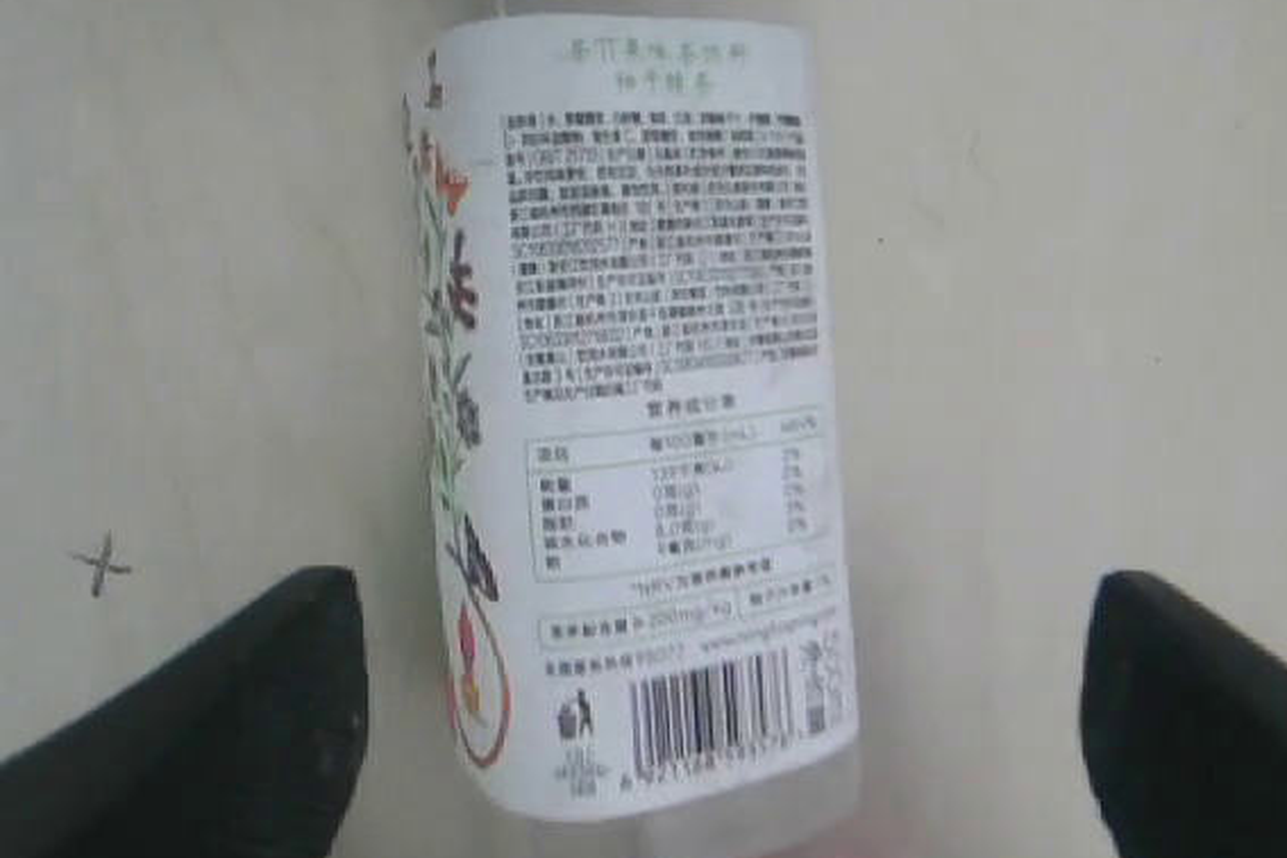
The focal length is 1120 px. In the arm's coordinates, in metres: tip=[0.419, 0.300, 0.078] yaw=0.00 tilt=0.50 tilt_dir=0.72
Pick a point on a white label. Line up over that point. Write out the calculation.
White label: at (648, 432)
Spot straight below the gripper: (617, 563)
Offset right in the image ≈ 0.004 m
Offset up in the image ≈ 0.017 m
Image right, in the arm's axes = (cos(yaw), sin(yaw)) = (cos(0.00), sin(0.00)) = (1.000, 0.000)
Image up, in the arm's axes = (-sin(yaw), cos(yaw)) = (0.000, 1.000)
Move = offset right × image right + offset up × image up = 0.004 × (1.000, 0.000) + 0.017 × (0.000, 1.000) = (0.004, 0.017) m
Target = tip + move = (0.419, 0.300) + (0.004, 0.017) = (0.423, 0.317) m
Length of the move = √(0.004² + 0.017²) = 0.017 m
Already lined up (within 0.02 m)? 0.017 < 0.02, so yes
